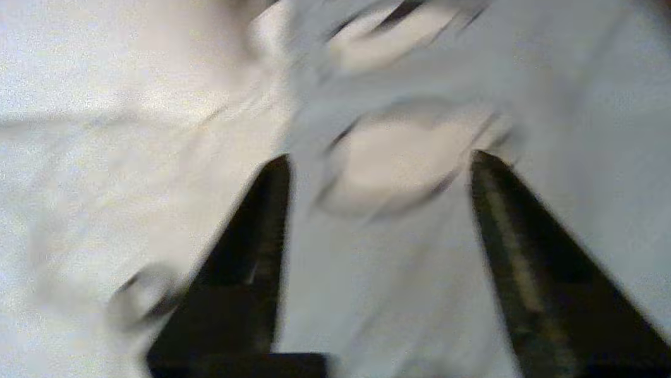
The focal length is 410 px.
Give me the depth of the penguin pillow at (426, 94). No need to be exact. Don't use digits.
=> Ten inches.
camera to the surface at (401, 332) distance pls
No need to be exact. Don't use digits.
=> Nine inches.
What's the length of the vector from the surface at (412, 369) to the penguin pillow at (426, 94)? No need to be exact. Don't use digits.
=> Six inches.
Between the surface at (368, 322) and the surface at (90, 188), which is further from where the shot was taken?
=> The surface at (90, 188).
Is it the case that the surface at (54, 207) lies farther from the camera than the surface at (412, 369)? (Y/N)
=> Y.
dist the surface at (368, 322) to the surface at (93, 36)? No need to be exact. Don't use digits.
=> Twenty-two inches.
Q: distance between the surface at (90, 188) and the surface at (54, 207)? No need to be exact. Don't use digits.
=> Two inches.
